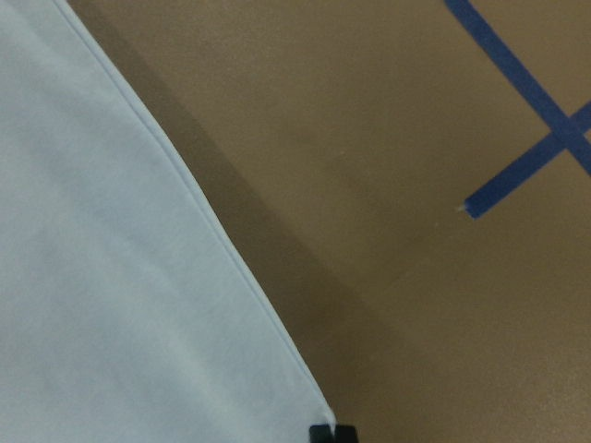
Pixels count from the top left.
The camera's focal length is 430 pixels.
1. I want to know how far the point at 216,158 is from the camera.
7.7 inches
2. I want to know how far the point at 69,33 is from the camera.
7.9 inches
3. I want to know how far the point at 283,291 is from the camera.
7.5 inches
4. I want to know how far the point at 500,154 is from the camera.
7.6 inches
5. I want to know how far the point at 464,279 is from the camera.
7.4 inches
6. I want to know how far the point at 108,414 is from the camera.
7.1 inches
